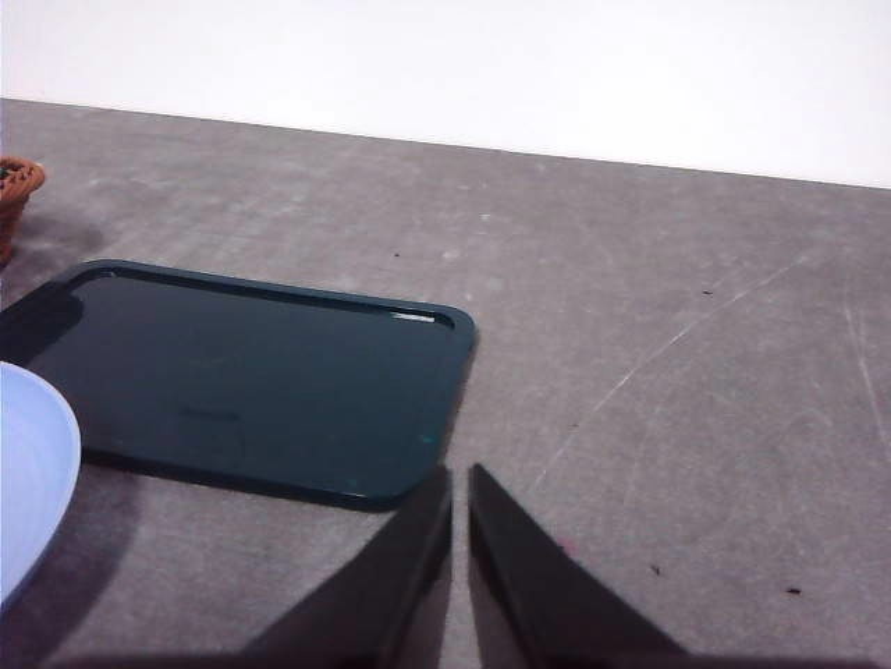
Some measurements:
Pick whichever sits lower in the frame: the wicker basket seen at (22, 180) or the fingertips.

The fingertips.

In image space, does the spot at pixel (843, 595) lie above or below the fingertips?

Below.

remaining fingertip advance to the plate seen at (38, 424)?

About 13.6 centimetres.

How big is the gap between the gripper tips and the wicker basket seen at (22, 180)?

About 40.7 centimetres.

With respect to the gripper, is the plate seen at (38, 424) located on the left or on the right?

Left.

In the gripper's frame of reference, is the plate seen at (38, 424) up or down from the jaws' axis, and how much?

6.3 centimetres down.

